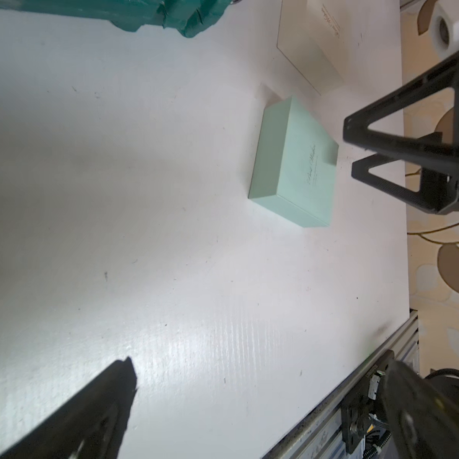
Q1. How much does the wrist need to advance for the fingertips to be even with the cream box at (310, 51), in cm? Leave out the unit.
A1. 26.3

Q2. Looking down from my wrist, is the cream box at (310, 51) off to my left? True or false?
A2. false

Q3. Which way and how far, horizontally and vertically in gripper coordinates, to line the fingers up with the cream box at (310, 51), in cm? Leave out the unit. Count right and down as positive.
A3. 5.5, -12.2

